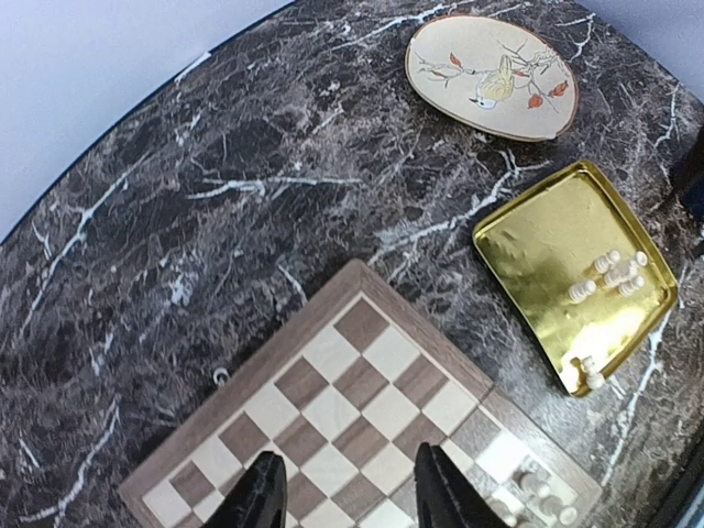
deeper object, the spot at [119, 438] vs the spot at [572, 190] - the spot at [572, 190]
the spot at [222, 493] distance from lens - 23.9 cm
farther item, the spot at [193, 97] vs the spot at [59, 294] - the spot at [193, 97]
range to the spot at [199, 252] - 32.8 cm
Distance (the spot at [119, 438], the spot at [193, 97]) - 37.4 cm
line length the spot at [199, 252] to the spot at [222, 493] - 20.8 cm
the spot at [232, 504] distance from lens - 6.5 cm
